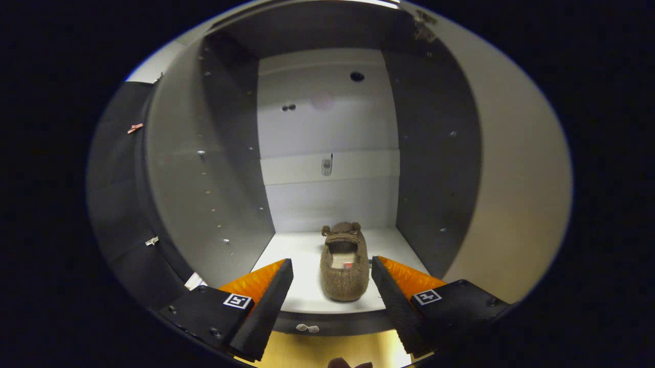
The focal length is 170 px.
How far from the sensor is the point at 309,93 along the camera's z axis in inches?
13.43

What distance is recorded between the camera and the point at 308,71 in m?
0.32

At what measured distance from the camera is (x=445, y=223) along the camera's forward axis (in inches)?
8.21

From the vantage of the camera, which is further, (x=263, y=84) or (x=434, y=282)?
(x=263, y=84)

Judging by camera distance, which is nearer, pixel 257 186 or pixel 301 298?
pixel 301 298

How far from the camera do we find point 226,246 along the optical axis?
0.23m

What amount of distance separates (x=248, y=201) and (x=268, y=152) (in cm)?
14.9

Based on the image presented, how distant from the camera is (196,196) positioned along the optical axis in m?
0.18

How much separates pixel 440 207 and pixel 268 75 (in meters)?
0.52

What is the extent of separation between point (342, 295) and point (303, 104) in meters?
0.44

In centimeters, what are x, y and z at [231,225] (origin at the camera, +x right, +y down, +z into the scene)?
(-17.7, 7.1, 25.4)

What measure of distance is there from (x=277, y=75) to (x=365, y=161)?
0.35m

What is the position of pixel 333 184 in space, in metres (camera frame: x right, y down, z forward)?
(0.005, -0.018, 0.402)

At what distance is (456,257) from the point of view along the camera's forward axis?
0.17 m

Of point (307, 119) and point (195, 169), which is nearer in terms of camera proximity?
point (195, 169)

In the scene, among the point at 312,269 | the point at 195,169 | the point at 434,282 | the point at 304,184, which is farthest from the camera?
the point at 304,184

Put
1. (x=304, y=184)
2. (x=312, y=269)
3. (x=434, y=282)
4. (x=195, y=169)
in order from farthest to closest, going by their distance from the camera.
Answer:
(x=304, y=184) → (x=312, y=269) → (x=195, y=169) → (x=434, y=282)

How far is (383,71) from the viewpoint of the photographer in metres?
0.31

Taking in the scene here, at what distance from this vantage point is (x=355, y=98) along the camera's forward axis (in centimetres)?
34.3

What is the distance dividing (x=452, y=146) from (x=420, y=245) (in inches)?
8.79

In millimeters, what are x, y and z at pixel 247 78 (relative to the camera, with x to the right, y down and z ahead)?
(-205, -316, 281)

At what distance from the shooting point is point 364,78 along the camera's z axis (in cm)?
32.4

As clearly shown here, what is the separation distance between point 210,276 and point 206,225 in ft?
0.30
